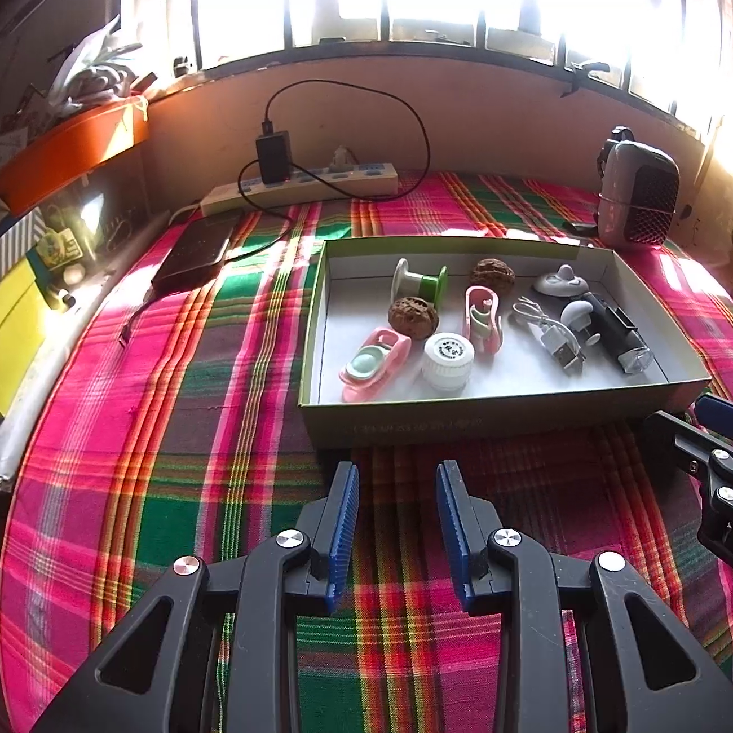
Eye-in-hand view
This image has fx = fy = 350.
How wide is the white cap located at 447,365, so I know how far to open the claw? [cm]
Looks like 2.6 centimeters.
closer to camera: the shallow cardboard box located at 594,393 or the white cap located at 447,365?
The nearer one is the shallow cardboard box.
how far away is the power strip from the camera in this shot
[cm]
36.6 centimeters.
